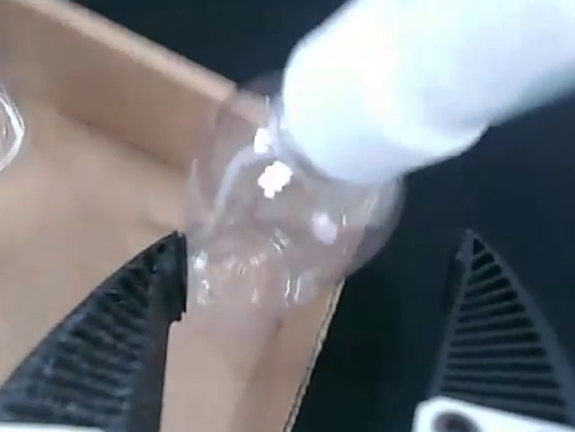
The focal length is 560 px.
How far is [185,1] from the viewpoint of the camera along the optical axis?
0.695 feet

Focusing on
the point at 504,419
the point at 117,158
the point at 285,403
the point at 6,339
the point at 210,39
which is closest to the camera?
the point at 504,419

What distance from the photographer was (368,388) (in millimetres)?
176

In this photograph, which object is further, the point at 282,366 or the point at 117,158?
the point at 117,158

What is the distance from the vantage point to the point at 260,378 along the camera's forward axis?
17.0cm

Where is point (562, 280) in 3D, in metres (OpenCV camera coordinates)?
(0.094, 0.022, 0.200)

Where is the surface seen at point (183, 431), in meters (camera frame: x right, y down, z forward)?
(-0.030, 0.061, 0.162)

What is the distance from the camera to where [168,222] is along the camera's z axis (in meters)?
0.18

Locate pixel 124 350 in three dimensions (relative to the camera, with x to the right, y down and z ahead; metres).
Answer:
(-0.028, 0.023, 0.096)

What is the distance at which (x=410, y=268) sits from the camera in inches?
7.52

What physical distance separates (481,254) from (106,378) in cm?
8.0

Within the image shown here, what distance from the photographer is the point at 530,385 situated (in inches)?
3.60

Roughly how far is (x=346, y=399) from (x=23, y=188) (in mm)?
120

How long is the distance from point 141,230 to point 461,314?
4.18 inches

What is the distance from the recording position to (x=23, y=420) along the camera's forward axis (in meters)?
0.08

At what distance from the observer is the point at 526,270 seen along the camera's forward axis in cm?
19.9

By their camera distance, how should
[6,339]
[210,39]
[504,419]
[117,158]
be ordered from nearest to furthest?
1. [504,419]
2. [6,339]
3. [117,158]
4. [210,39]

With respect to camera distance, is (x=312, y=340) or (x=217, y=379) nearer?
(x=312, y=340)

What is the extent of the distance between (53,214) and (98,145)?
2.7 cm

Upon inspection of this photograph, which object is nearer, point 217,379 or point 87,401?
point 87,401

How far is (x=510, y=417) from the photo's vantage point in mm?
85

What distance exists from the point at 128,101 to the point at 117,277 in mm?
72

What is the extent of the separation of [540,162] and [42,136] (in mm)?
180
